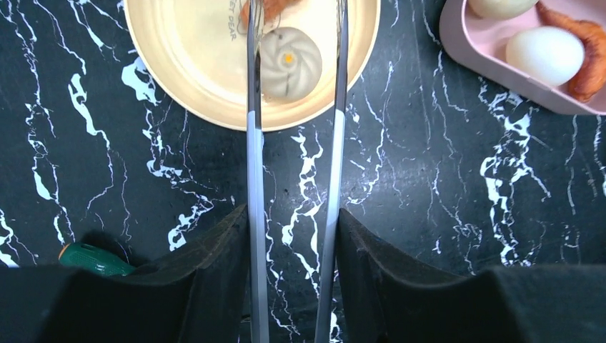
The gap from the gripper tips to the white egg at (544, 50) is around 26 centimeters.
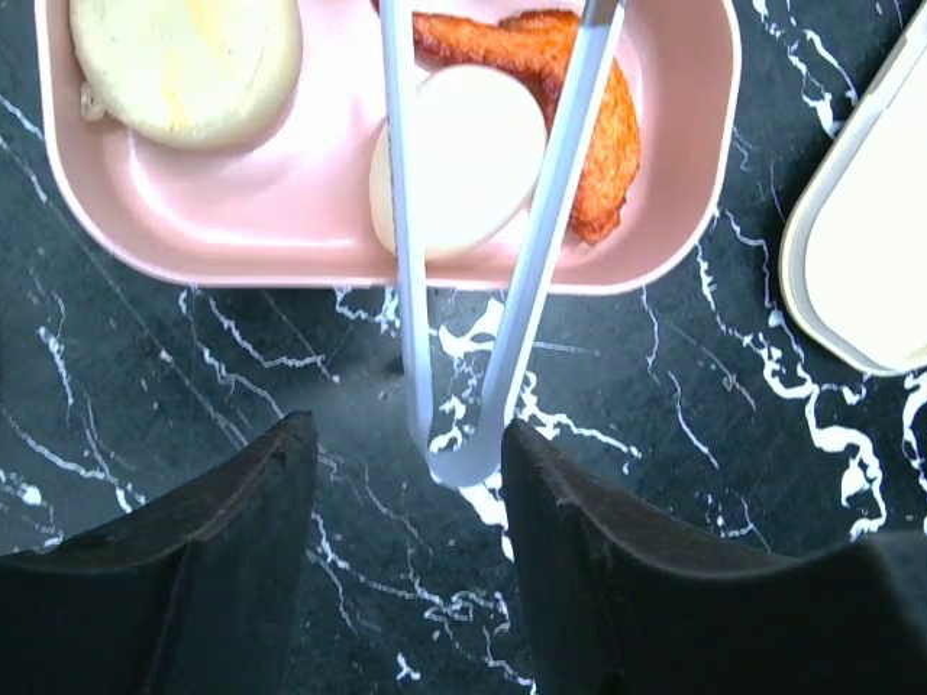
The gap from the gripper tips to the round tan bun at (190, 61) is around 10 centimeters.
